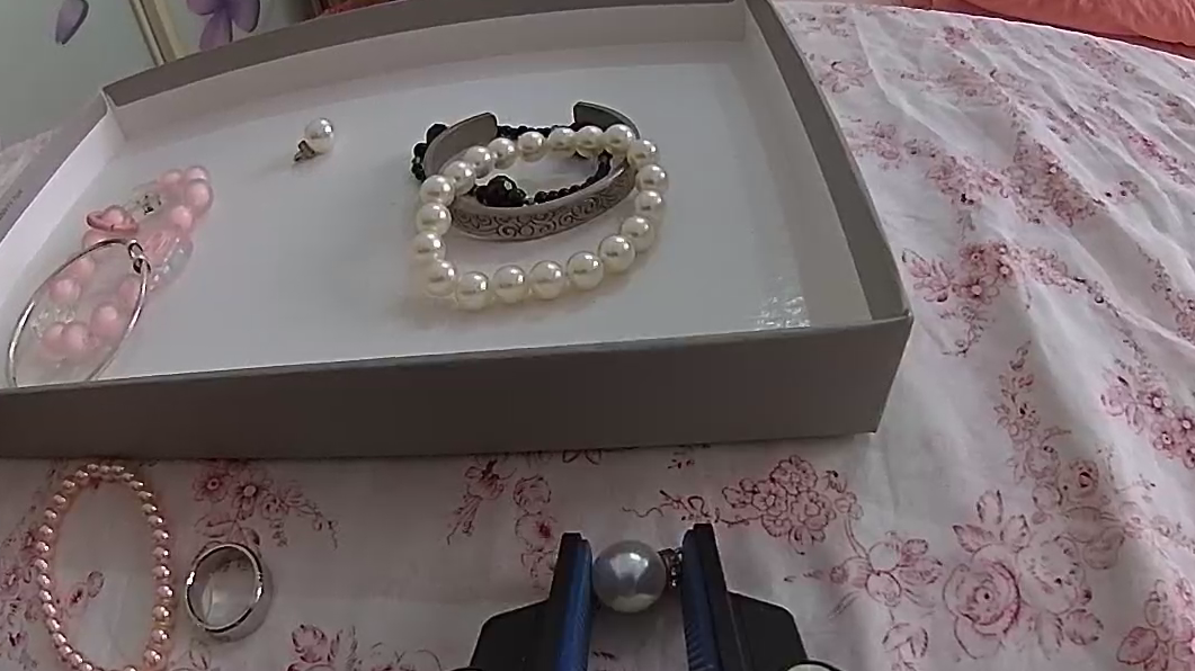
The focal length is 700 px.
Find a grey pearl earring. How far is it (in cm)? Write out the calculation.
Position in the image: (629, 573)
Edges: (630, 540), (630, 613)
Span in the image = 613 - 540 = 73 px
Real span ≈ 1.3 cm
Distance = focal length × real span / span in the image = 700 × 1.3 / 73 = 12.5 cm
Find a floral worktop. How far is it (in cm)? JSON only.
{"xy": [1089, 437], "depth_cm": 13.6}
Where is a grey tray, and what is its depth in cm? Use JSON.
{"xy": [412, 415], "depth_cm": 13.1}
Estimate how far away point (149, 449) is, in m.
0.143
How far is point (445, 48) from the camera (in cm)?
26.5
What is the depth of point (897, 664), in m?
0.113
